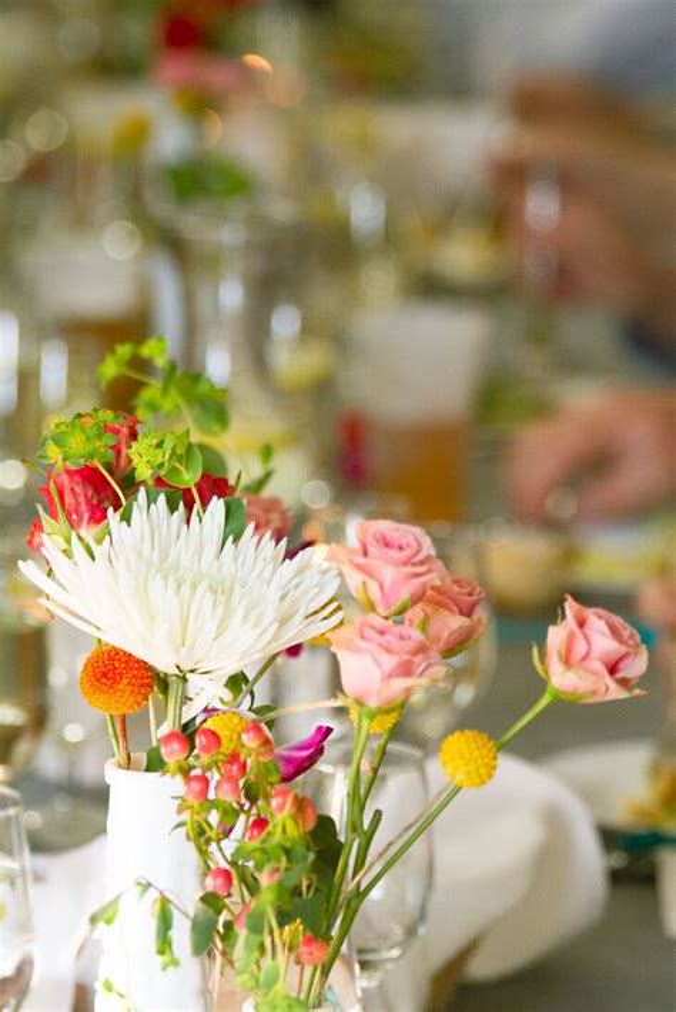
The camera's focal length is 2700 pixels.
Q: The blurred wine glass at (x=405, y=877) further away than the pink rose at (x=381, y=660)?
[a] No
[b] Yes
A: b
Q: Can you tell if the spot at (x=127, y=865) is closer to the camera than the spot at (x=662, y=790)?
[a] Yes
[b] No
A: a
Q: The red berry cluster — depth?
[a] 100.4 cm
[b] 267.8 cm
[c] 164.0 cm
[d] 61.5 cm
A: a
